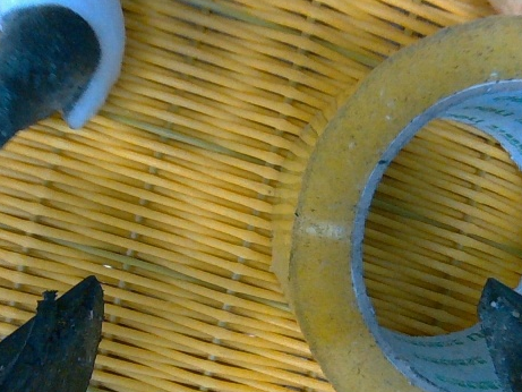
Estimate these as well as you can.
Trimming the picture strip by strip from its top, does the grey-and-white clip near (43, 35) survive longer than the tape near (336, 274)?
(A) no (B) yes
Answer: A
If the grey-and-white clip near (43, 35) is tapped gently on its left side as the camera sees it, so it shifts a bit, are the tape near (336, 274) and the grey-and-white clip near (43, 35) further apart or closer together afterwards?
(A) closer together (B) further apart
Answer: A
If a vertical crop line were drawn between the tape near (336, 274) and the grey-and-white clip near (43, 35), which side, right or left, should you keep to retain the tape near (336, 274)?
(A) left (B) right
Answer: B
If the photo were a map with north at the top, would the tape near (336, 274) be south of the grey-and-white clip near (43, 35)?
(A) yes (B) no
Answer: A
